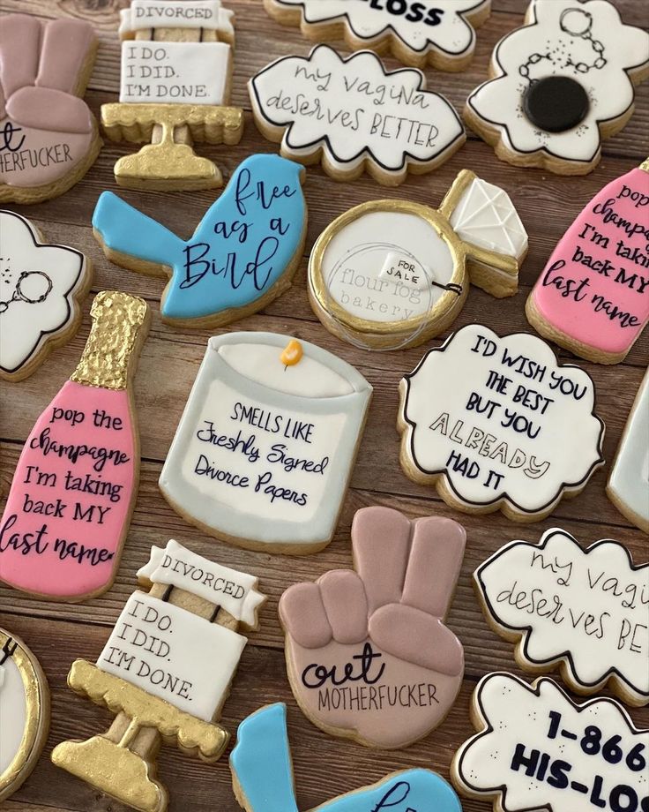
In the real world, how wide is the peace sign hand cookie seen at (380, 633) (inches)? 3.1 in
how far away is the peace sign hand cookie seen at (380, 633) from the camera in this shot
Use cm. 54.2 cm
